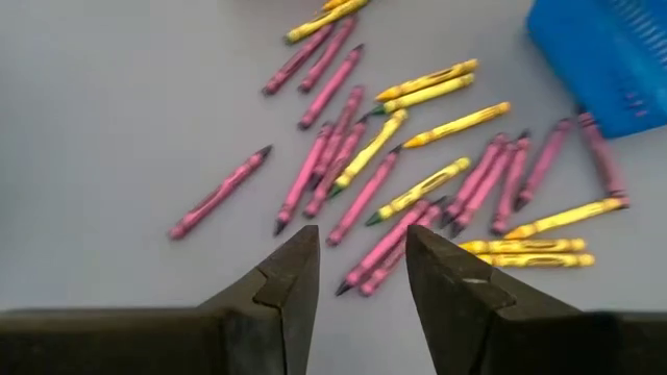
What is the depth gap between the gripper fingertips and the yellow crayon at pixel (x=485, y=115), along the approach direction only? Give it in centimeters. 17
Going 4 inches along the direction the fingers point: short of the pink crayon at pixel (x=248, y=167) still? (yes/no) Yes
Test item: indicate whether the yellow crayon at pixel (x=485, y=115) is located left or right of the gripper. right
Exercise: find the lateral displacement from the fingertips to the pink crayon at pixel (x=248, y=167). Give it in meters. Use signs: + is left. 0.07
